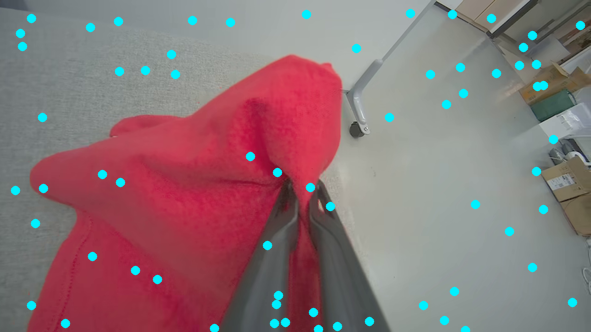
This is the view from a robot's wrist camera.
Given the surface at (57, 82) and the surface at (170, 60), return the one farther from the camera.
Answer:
The surface at (170, 60) is the farther one.
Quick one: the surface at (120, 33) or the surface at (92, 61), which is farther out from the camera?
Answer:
The surface at (120, 33), by depth.
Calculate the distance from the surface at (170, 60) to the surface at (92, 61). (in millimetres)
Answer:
Approximately 80 millimeters.
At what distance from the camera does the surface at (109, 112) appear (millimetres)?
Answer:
Close to 218 millimeters.
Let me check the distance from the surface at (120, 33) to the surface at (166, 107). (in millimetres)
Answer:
Roughly 128 millimeters.
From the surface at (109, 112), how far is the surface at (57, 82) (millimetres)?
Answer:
Just about 56 millimeters.
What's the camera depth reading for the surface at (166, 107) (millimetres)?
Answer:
Roughly 247 millimeters from the viewpoint.
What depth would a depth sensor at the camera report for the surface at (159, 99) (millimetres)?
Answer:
I'd estimate 248 millimeters.
